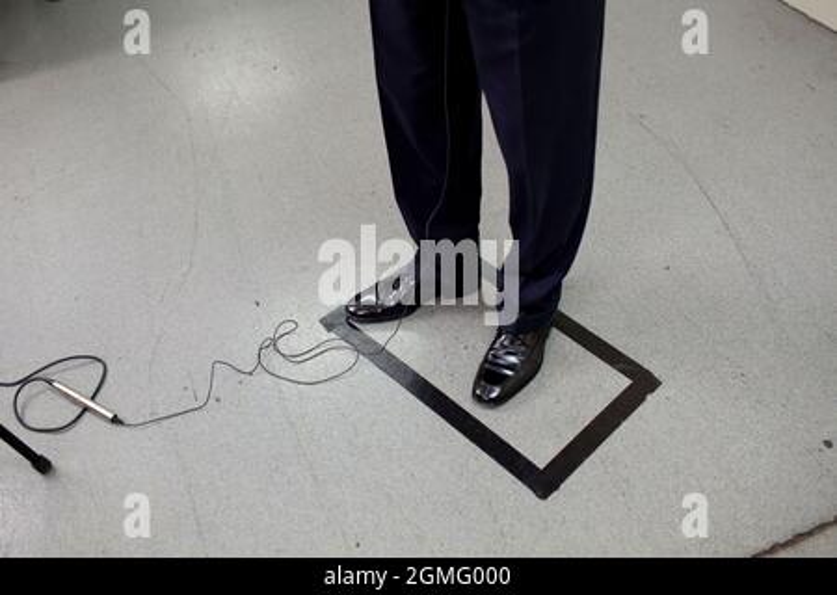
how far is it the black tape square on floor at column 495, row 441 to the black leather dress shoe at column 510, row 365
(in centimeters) About 16.4 cm
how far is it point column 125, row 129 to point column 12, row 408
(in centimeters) About 95.0 cm
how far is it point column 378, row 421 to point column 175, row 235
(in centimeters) About 76.8 cm
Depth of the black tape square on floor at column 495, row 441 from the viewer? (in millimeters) About 2017 mm
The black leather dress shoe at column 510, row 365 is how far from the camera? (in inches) About 81.2 in
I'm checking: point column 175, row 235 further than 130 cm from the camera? Yep
